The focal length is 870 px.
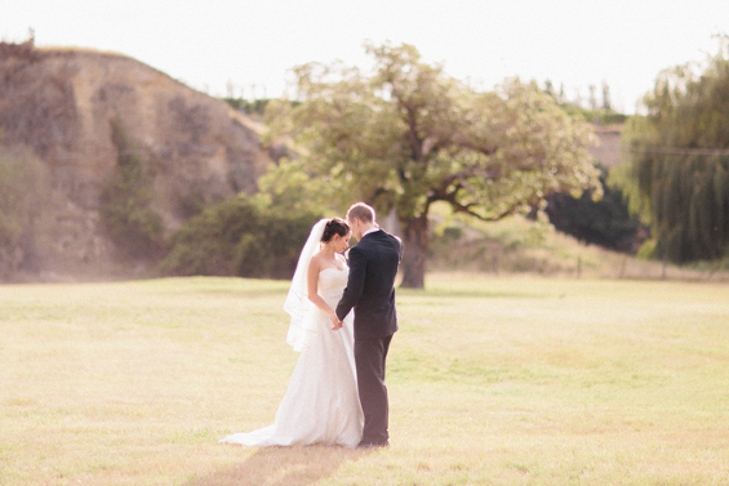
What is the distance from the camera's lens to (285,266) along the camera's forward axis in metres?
51.5

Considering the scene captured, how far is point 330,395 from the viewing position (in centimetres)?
866

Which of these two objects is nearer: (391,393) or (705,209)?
(391,393)

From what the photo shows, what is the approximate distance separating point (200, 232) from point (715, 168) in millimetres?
28197

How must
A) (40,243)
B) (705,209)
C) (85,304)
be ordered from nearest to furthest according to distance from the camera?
1. (85,304)
2. (705,209)
3. (40,243)

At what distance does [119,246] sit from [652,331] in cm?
4011

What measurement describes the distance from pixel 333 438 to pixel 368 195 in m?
27.3

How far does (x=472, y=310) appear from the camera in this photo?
24054mm

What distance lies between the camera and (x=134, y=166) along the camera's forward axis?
5410 centimetres

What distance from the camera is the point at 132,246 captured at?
176 ft

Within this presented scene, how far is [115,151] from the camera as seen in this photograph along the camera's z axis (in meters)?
54.3

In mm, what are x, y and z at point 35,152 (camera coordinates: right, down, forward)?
(-19961, -5481, 52654)

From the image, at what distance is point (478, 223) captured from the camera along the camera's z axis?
200 feet

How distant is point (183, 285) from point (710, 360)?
24.1 meters

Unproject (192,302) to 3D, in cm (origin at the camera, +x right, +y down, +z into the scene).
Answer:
(-512, 177, 2607)

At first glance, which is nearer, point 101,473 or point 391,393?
point 101,473

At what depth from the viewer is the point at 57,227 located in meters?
51.9

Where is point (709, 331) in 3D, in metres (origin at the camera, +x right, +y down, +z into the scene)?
(7.67, 1.98, 19.59)

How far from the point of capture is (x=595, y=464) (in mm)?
7855

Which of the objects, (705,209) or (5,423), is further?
(705,209)

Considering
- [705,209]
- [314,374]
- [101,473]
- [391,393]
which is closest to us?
[101,473]

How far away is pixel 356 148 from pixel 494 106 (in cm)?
587

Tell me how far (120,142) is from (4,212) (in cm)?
842
